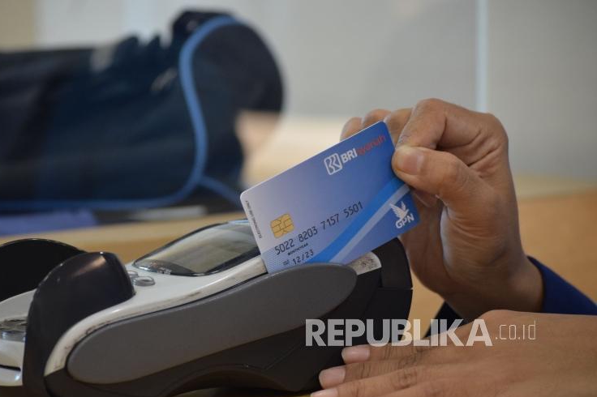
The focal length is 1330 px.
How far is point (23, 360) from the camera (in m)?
0.643
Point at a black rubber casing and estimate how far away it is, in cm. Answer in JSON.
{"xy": [112, 288], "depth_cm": 65.5}
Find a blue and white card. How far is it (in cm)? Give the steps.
Position in the image: (332, 205)
Opposite edges: (255, 237), (395, 176)
Size in the image = sqrt((395 - 255)^2 + (237 - 176)^2) = 153 px
Actual size ≈ 8.2 cm
Distance = focal length * actual size / size in the image = 1330 * 8.2 / 153 = 71.3 cm
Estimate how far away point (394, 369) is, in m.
0.705
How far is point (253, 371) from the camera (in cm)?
70.1
